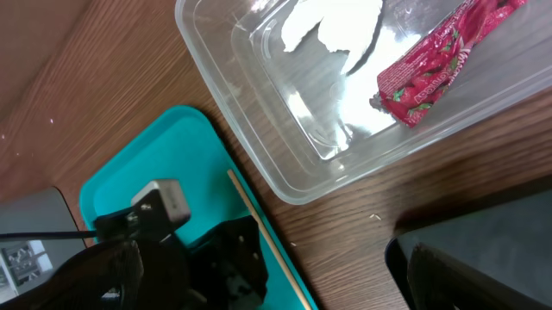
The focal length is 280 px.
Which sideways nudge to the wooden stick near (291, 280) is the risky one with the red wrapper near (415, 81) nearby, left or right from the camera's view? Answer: Right.
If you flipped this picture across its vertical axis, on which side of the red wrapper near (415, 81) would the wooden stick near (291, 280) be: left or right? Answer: Right.
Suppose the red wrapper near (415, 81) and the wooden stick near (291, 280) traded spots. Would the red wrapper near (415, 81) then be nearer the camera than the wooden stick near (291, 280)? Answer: No.
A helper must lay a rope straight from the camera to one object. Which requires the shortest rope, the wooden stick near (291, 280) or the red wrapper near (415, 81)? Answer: The red wrapper.
